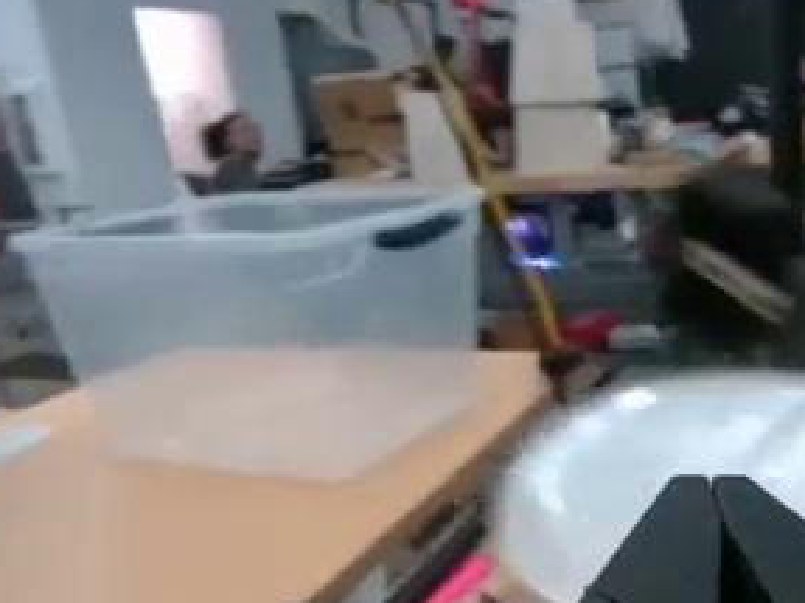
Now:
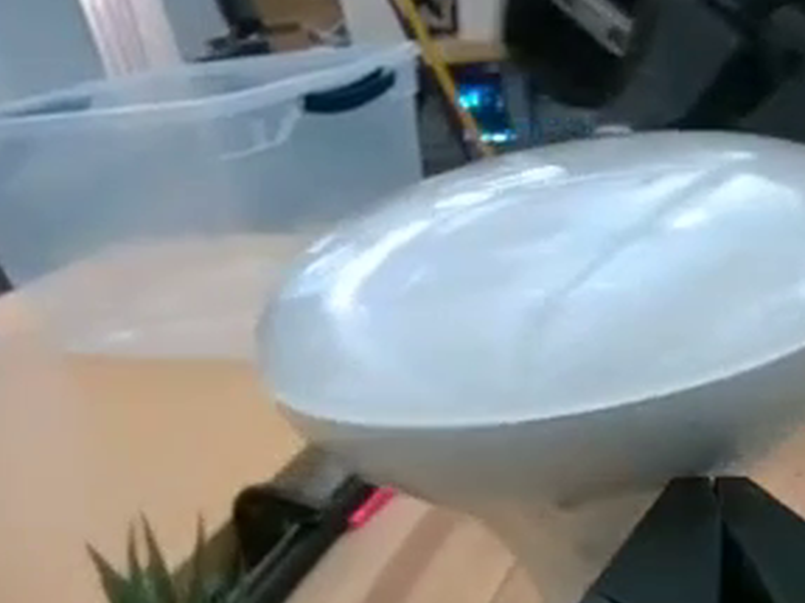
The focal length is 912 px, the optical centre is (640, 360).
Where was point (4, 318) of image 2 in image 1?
[65, 414]
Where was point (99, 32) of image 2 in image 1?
[174, 142]
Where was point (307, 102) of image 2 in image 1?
[378, 238]
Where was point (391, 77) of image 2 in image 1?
[457, 218]
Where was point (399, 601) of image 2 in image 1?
out of view
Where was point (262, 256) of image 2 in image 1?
[314, 372]
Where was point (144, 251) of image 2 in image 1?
[209, 365]
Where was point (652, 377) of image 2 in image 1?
out of view
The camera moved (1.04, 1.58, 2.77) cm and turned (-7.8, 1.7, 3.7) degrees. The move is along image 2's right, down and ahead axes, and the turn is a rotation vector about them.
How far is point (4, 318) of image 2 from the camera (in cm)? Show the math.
Match in image 1: (65, 414)
Lens distortion: too large to triangulate
Depth by eye ≈ 112.7 cm
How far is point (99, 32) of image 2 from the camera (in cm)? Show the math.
Match in image 1: (174, 142)
Lens distortion: small
With the camera's turn undone = (174, 142) rotated by (7.8, -1.7, -3.7) degrees = (101, 35)
Shift in y = 35 - 32 = 3 px, too small to triangulate
Depth by eye ≈ 505.0 cm
